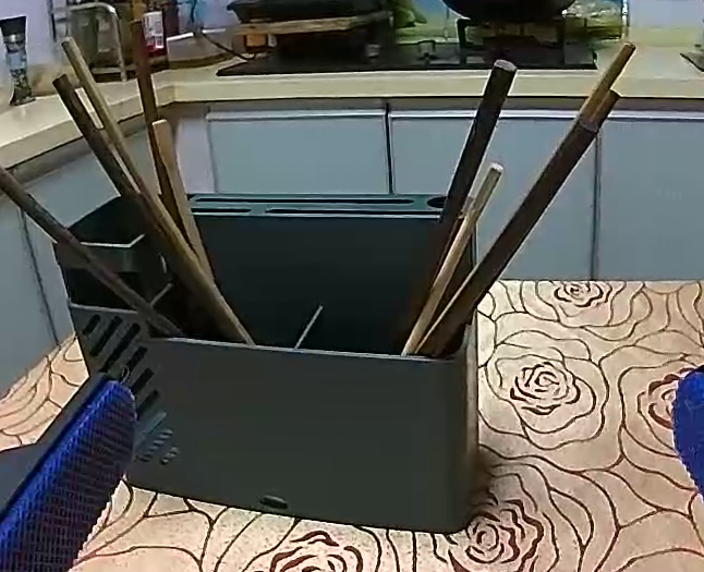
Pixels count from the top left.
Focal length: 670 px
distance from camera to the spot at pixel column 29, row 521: 0.084 m.
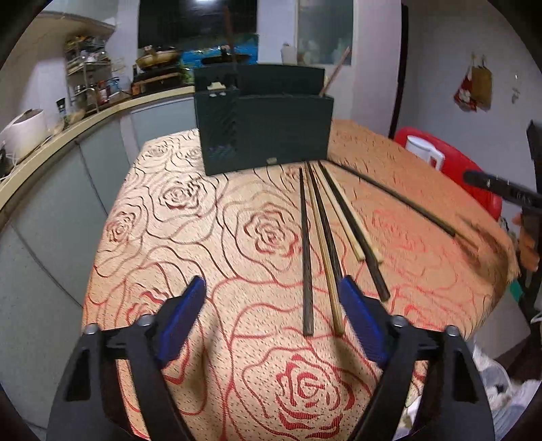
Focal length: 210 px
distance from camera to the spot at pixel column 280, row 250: 0.195 m.
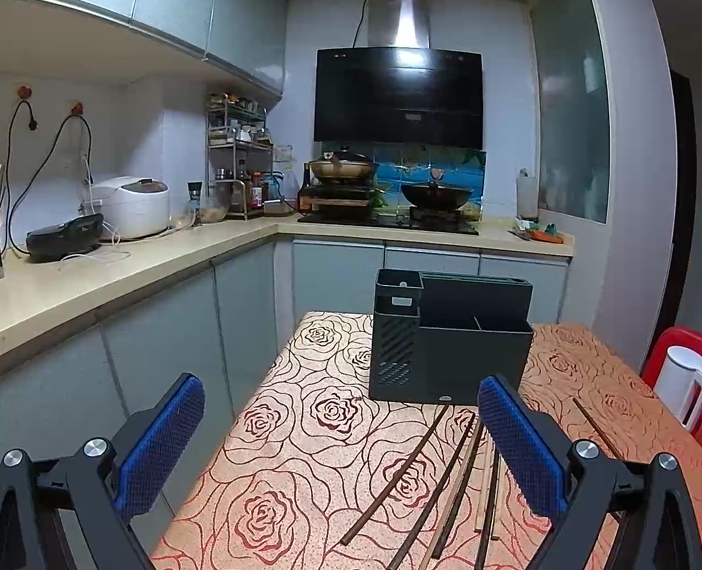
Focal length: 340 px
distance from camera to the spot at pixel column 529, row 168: 1.569 m.
